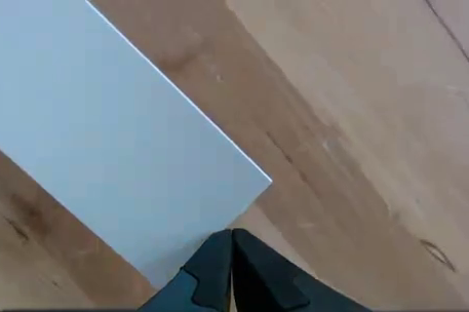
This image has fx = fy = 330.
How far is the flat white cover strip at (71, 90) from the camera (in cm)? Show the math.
True span ≈ 4.9 cm
Edges: (12, 159), (121, 34)
Span in the image = √((121 - 12)² + (159 - 34)²) = 166 px
Depth = focal length · true span / span in the image = 330 · 4.9 / 166 = 9.7 cm
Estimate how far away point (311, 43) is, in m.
0.139
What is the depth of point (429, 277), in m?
0.150
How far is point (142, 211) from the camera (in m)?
0.101
